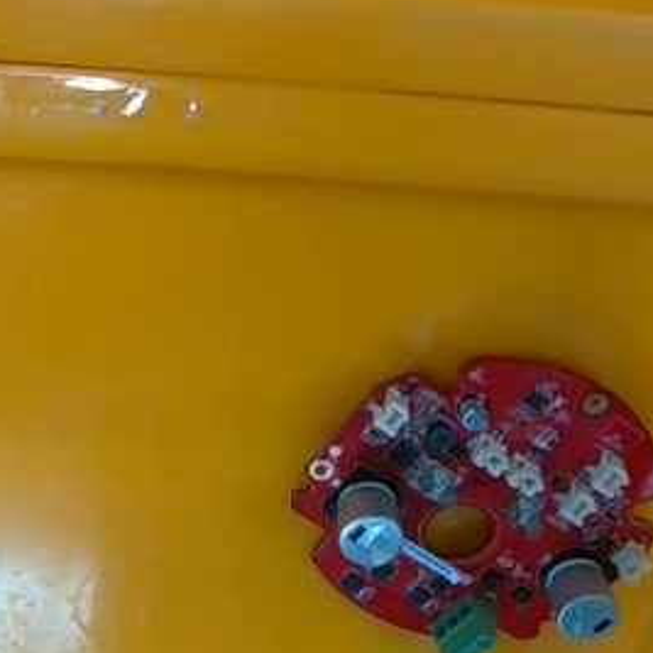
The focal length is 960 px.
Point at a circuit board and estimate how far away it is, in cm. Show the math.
Location: (541, 465)
Edge pixels: (302, 487), (637, 504)
Size in pixels = √((637 - 302)² + (504 - 487)²) = 335 px
Actual size ≈ 8.7 cm
Distance from the camera = focal length · actual size / size in pixels = 960 · 8.7 / 335 = 24.9 cm
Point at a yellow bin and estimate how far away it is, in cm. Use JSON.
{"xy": [20, 128], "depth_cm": 15.7}
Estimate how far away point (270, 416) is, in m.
0.249
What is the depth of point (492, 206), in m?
0.229
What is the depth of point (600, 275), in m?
0.237
